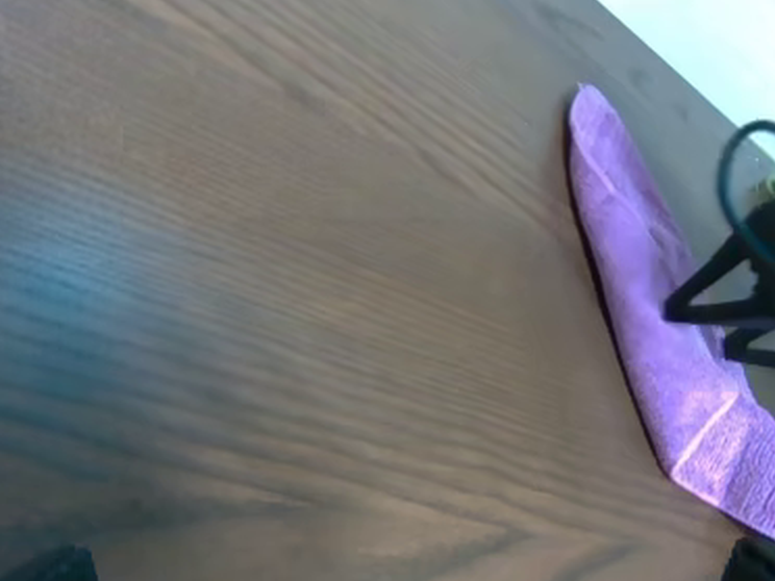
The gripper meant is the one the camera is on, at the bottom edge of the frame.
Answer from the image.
For the fingertips to be even with the cloth located at (705, 417), the arm must advance 26 centimeters.
The left-right offset of the cloth located at (705, 417) with respect to the end effector is 18 centimeters to the right.
